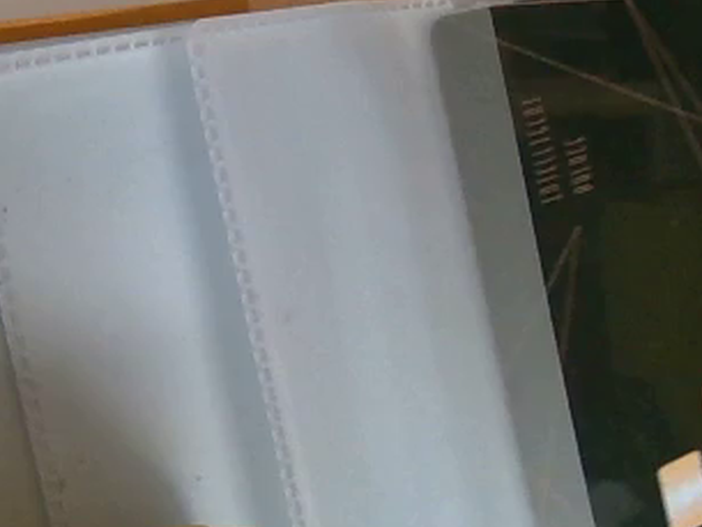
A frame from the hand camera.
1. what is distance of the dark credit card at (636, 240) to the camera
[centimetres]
roughly 13.6 centimetres
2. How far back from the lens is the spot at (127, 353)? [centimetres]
roughly 8.6 centimetres
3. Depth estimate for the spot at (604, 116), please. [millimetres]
roughly 133 millimetres
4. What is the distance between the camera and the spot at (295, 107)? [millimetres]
roughly 99 millimetres
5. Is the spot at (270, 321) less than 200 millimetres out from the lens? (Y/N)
Y
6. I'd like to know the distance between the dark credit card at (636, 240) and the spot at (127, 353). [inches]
roughly 3.1 inches
